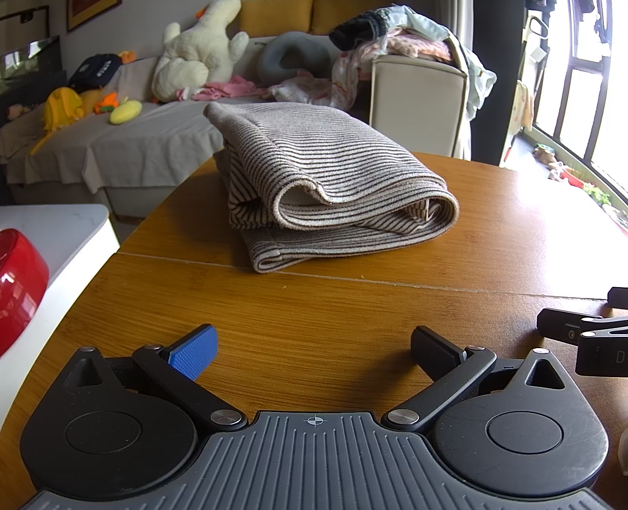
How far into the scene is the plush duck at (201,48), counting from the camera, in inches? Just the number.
41.1
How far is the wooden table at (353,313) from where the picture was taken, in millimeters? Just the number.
169
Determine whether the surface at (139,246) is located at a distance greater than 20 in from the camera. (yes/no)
no
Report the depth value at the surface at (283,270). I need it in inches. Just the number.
7.7
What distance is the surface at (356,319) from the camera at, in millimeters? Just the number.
166
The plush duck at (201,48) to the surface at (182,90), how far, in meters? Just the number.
0.217
